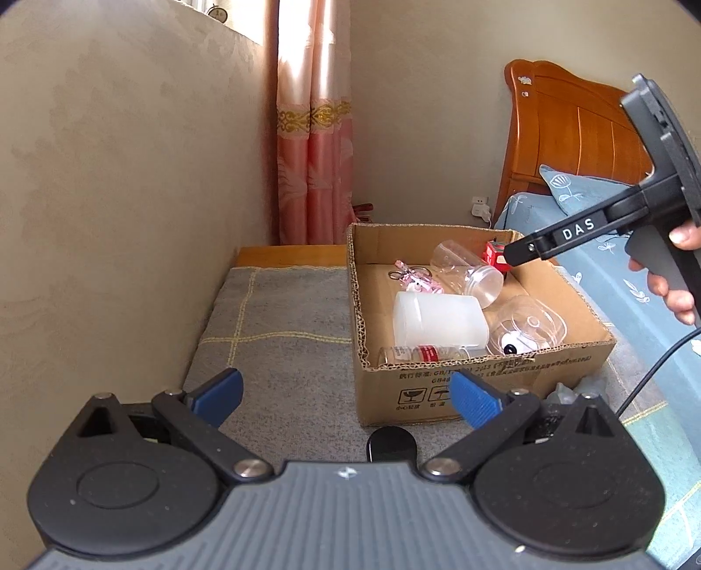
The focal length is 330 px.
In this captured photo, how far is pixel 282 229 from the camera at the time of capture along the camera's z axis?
803 mm

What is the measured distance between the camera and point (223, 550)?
3.7 cm

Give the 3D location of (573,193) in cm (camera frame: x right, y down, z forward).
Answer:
(91.9, -41.2, 104.6)

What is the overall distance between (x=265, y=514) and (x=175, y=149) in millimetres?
318

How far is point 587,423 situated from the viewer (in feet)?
0.241

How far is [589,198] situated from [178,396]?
1477 millimetres

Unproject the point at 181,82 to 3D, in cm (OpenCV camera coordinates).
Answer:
(-16.4, -21.0, 24.2)

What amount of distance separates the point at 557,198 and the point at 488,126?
0.451m

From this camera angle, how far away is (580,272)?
0.812 m

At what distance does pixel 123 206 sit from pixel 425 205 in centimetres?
143.1

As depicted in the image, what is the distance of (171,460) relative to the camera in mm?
56

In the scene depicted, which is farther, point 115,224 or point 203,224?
point 203,224

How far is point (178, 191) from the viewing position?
11.13 inches

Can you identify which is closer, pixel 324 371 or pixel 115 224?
pixel 115 224

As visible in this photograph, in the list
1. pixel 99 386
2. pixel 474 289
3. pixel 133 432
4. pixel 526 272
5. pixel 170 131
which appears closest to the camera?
pixel 133 432

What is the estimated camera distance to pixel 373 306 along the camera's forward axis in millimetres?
369

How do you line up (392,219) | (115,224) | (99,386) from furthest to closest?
(392,219) > (115,224) > (99,386)

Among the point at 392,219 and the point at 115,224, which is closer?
the point at 115,224

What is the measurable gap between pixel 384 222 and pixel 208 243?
1217mm

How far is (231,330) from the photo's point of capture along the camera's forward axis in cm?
34.9

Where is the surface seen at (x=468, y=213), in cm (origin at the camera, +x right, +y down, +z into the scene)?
(59.4, -40.2, 149.6)

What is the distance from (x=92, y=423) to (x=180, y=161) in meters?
0.284

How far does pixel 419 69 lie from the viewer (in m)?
1.103
